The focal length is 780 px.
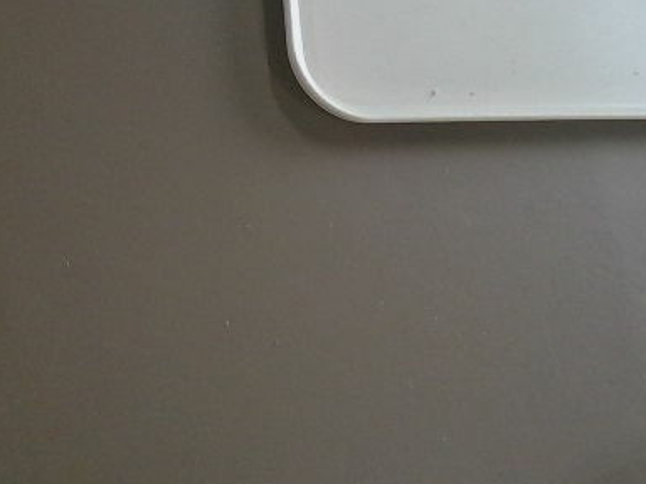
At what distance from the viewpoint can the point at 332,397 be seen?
1.078ft

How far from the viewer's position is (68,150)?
305mm

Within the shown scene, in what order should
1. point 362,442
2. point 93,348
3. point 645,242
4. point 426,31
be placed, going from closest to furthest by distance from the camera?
point 93,348
point 362,442
point 426,31
point 645,242

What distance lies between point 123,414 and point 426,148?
0.170 meters

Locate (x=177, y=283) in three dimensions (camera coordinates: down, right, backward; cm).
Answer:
(1.6, -5.7, -31.3)

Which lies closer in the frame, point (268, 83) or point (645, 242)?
point (268, 83)

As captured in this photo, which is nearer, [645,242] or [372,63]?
[372,63]

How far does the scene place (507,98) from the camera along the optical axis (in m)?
0.369

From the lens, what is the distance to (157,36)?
0.319 m

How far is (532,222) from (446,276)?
5.4 centimetres

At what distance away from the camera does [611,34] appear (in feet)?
1.293

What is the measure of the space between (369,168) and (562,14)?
138mm

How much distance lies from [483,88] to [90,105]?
0.583 feet

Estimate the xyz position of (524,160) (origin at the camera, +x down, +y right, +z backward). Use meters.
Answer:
(-0.039, 0.097, -0.371)

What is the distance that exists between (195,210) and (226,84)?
0.055 m

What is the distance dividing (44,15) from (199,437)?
174mm

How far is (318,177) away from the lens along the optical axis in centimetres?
33.6

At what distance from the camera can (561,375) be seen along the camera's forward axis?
14.38 inches

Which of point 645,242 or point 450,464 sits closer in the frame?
point 450,464

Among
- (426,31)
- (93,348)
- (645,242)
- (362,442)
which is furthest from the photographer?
(645,242)

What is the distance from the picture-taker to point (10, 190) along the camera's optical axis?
29.7cm

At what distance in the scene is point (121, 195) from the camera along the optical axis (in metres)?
0.309

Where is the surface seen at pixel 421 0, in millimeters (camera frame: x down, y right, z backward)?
(-114, 46, -360)
